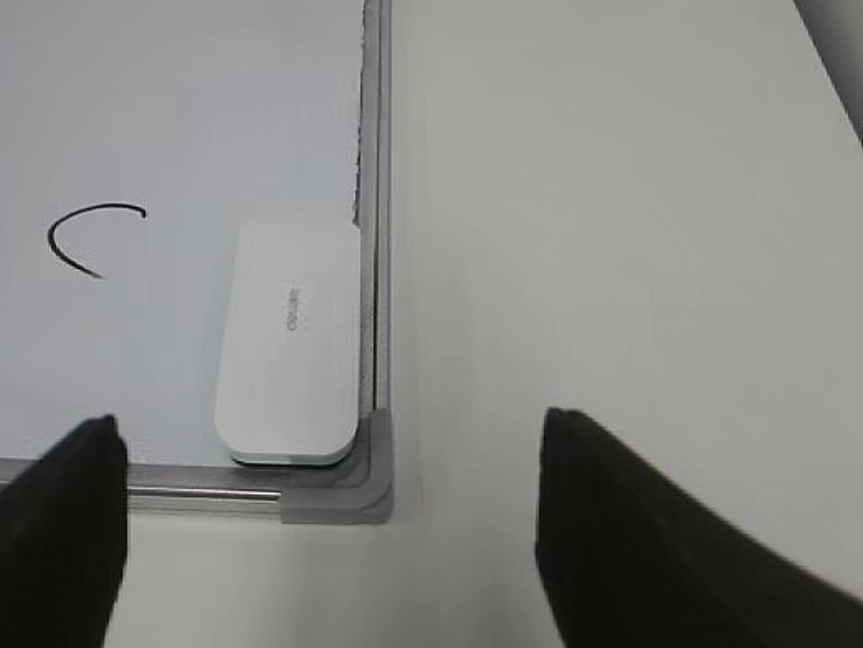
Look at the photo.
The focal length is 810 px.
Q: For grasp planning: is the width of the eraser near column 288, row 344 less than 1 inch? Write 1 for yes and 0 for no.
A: 0
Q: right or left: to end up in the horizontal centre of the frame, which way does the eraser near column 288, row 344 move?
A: right
